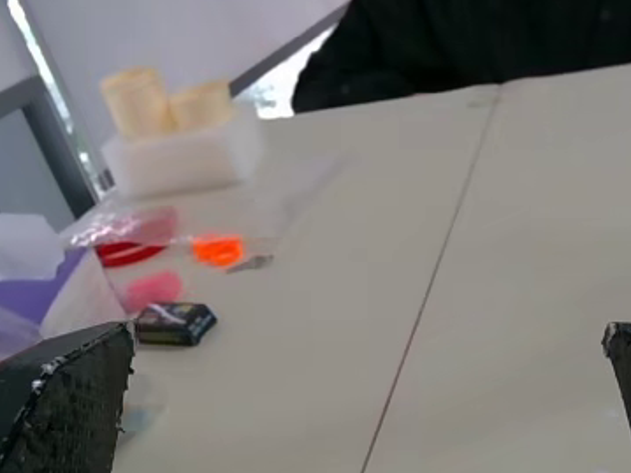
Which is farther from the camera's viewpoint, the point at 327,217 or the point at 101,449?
the point at 327,217

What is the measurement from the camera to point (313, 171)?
0.612 meters

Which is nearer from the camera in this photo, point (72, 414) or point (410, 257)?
point (72, 414)

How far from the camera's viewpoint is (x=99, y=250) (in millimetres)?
584

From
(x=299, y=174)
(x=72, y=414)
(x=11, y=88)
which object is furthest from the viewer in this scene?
(x=11, y=88)

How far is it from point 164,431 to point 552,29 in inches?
31.04

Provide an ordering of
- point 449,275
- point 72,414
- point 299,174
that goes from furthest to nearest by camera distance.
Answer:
1. point 299,174
2. point 449,275
3. point 72,414

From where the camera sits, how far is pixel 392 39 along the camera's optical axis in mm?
1030

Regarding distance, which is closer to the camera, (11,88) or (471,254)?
(471,254)

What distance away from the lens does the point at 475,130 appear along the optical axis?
603mm

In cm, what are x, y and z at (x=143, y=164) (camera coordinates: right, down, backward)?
(-16.7, -6.9, -68.0)

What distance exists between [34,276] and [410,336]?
0.220m

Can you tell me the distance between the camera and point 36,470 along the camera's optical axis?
67 mm

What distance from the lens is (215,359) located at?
0.396 metres

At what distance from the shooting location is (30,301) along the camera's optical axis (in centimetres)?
38.3

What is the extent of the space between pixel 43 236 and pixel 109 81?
0.325 meters

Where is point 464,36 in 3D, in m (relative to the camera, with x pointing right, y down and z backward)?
(0.205, -0.274, -0.979)

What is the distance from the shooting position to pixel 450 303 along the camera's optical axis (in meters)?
0.385

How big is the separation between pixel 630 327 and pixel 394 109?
0.637 metres

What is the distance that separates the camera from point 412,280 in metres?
0.415

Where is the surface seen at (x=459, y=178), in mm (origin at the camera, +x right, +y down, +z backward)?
(106, -42, -519)

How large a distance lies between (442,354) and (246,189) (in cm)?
31.8

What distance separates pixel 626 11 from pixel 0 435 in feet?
3.213
